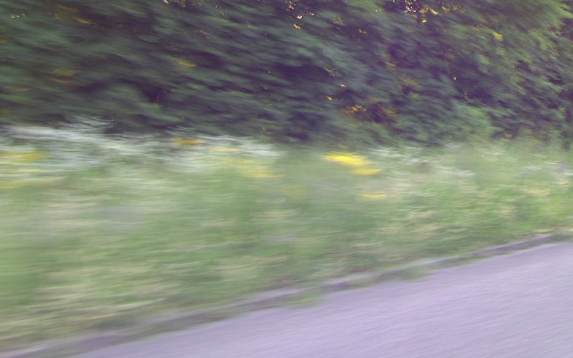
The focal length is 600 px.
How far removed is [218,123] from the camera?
34.7ft

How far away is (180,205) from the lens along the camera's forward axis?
5.41 metres

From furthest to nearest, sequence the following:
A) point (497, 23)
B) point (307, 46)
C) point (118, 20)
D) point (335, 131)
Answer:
point (497, 23), point (335, 131), point (307, 46), point (118, 20)

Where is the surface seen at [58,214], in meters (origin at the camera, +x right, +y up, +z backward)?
(-1.80, -0.26, -5.25)

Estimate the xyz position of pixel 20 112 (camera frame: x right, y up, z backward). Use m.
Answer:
(-3.82, 0.97, -9.48)

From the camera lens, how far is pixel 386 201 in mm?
6026

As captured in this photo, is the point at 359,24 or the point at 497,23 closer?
the point at 359,24

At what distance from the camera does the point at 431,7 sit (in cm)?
1245

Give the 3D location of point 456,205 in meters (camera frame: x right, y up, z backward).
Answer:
(1.88, -0.29, -6.53)

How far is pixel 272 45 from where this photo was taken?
429 inches

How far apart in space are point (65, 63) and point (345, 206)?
215 inches

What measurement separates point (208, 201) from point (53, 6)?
5.90 meters

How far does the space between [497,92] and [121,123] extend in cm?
854

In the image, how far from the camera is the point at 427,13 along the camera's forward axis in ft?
41.5

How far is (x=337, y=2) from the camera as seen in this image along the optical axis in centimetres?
1166

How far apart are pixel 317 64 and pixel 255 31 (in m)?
1.33

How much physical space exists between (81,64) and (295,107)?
12.3 ft

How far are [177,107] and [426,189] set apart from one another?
5.11 meters

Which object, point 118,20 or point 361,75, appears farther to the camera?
point 361,75

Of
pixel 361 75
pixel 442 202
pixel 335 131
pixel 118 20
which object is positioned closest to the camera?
pixel 442 202

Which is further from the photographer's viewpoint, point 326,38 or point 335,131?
point 335,131

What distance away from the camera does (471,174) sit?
7278mm

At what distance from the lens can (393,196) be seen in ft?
19.7
